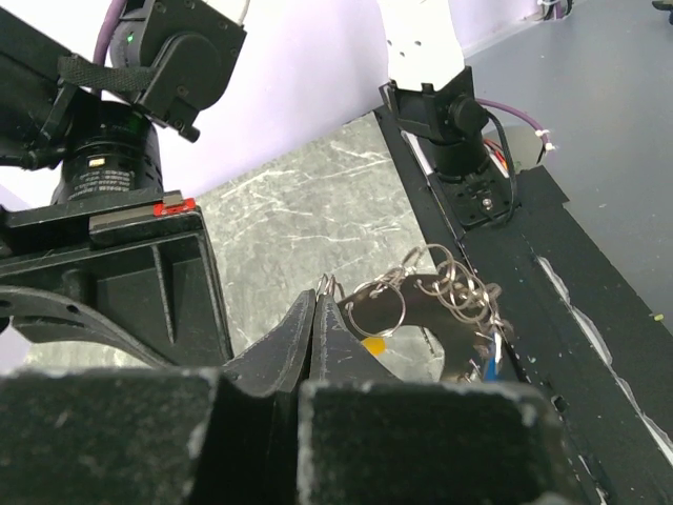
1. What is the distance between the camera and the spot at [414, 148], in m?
I'd say 0.608m.
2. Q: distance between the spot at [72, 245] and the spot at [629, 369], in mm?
Just about 397mm.
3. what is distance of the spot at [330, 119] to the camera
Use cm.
Looks like 77.6cm.
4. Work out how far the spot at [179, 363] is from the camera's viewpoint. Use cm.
Around 18.1cm.
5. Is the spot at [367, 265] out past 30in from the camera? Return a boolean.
false
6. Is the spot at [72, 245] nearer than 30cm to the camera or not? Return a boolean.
true
